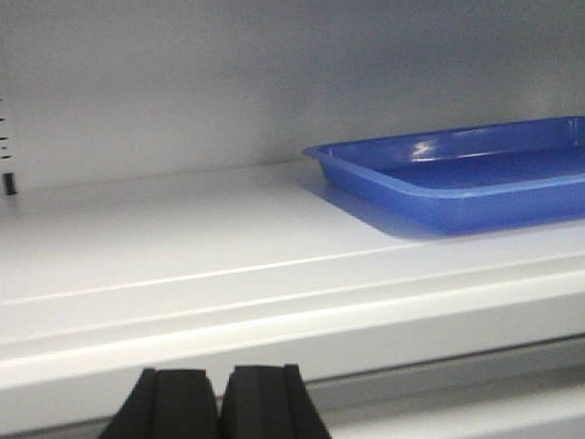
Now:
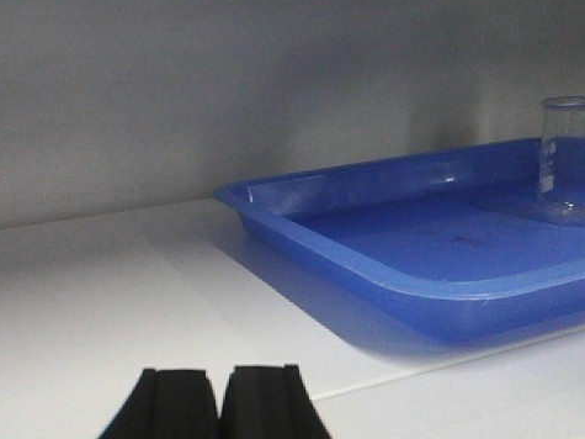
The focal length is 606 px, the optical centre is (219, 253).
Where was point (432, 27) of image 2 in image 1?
[494, 23]
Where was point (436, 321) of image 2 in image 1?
[439, 216]
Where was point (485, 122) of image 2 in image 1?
[542, 103]
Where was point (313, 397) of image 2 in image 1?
[355, 253]
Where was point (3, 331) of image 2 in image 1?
[163, 227]
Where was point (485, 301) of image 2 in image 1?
[465, 199]
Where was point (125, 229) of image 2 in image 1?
[235, 178]
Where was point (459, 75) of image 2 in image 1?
[518, 63]
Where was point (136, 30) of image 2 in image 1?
[249, 28]
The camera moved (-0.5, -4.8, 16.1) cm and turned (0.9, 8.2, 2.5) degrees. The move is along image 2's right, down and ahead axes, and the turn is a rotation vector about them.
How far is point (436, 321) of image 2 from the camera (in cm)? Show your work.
In image 1: (439, 216)
Lens distortion: small
Without the rotation = (439, 216) rotated by (-0.9, -8.2, -2.5) degrees = (343, 220)
Disparity in y = 220 - 321 = -101 px
Pixels from centre = 220 - 253 = -33 px
Depth = (focal length * move down - pixels from centre * move ahead) / disparity = (606 * (-4.8) - (-33) * 16.1) / (-101) = (-2908.8 - (-531.3)) / (-101) = -2377.5 / (-101) = 23.5 cm
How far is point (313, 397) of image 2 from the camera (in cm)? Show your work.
In image 1: (355, 253)
Lens distortion: small
Without the rotation = (355, 253) rotated by (-0.9, -8.2, -2.5) degrees = (266, 258)
Disparity in y = 258 - 397 = -139 px
Pixels from centre = 258 - 253 = 5 px
Depth = (focal length * move down - pixels from centre * move ahead) / disparity = (606 * (-4.8) - 5 * 16.1) / (-139) = (-2908.8 - 80.5) / (-139) = -2989.3 / (-139) = 21.5 cm
